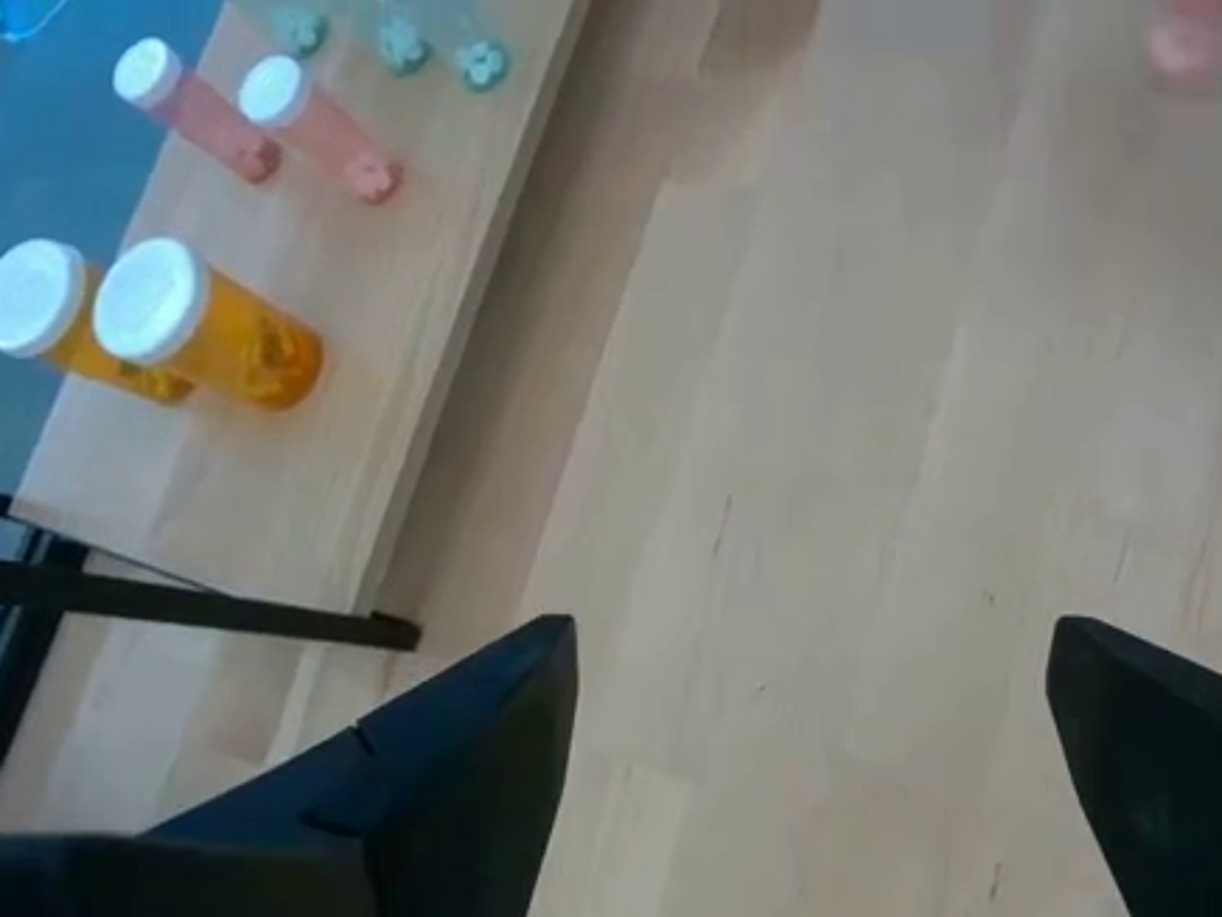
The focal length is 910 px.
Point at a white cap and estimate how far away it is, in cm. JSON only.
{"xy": [155, 281], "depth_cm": 31.1}
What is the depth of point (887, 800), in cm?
30.9
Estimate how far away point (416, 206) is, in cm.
37.3
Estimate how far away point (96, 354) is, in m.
0.35
